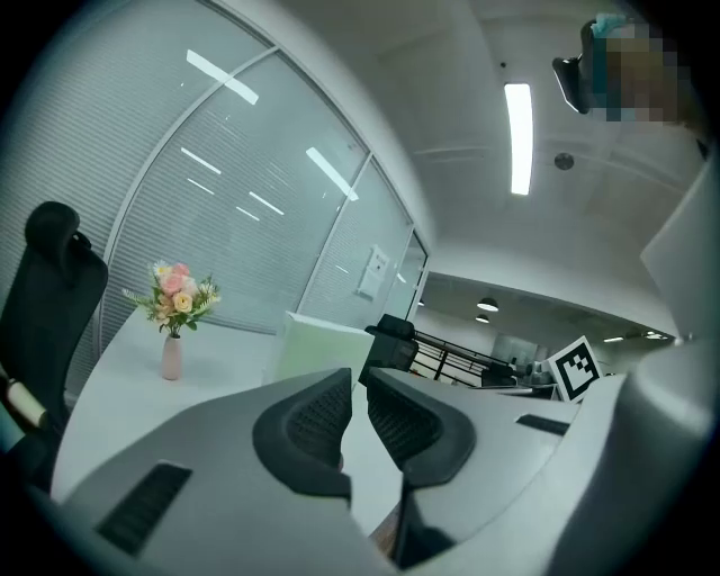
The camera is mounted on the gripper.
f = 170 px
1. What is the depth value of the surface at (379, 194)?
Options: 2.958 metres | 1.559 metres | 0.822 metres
1.559 metres
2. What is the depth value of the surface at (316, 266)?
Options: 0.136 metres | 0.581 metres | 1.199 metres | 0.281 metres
1.199 metres
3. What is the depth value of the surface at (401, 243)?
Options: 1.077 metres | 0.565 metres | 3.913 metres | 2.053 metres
2.053 metres
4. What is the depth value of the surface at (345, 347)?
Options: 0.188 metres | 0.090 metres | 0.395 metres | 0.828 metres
0.395 metres
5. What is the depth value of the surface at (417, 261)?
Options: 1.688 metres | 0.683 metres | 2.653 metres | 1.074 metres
2.653 metres
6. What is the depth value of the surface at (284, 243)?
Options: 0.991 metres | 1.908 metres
0.991 metres
